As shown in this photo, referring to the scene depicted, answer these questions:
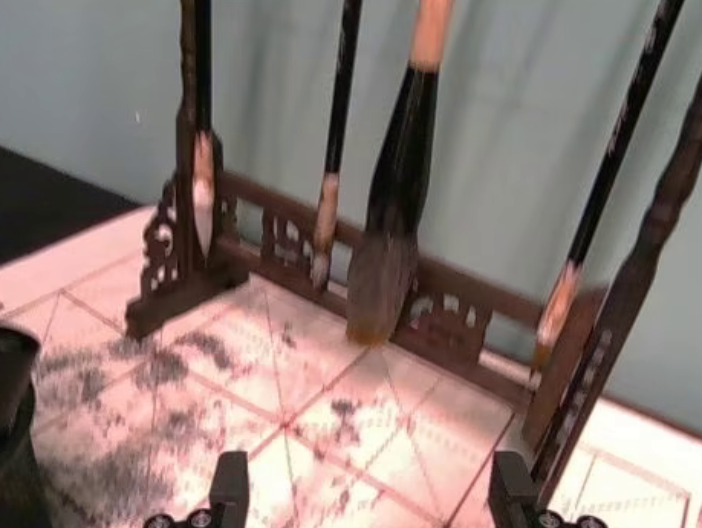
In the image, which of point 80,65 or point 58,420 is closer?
point 58,420

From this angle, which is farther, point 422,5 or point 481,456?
point 481,456

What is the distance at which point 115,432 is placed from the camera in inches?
12.31

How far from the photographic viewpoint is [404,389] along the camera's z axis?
0.37m

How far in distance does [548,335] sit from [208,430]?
0.600 ft

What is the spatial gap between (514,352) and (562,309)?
13.9 cm

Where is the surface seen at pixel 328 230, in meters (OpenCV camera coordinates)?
(-0.012, -0.017, 0.307)

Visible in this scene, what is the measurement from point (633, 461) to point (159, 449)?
10.24 inches

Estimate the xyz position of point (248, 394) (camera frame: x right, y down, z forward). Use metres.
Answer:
(-0.060, 0.076, 0.347)

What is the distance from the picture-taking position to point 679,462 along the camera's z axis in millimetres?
338

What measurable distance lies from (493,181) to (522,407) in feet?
0.50

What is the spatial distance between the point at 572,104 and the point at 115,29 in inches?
14.15

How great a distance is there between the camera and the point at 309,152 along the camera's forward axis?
441mm

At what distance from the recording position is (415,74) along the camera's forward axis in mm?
239

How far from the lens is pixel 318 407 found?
34.5 centimetres

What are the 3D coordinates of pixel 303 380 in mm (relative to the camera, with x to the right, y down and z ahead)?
(-29, 70, 363)

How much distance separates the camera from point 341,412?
0.34 metres

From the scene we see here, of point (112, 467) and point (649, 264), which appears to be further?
point (112, 467)

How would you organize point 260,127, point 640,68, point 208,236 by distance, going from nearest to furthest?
point 640,68 → point 208,236 → point 260,127

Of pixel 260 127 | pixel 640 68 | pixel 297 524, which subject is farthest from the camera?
pixel 260 127

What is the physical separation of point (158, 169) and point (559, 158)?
332 mm

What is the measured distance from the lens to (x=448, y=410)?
356 millimetres

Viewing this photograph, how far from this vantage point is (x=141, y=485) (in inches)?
11.26
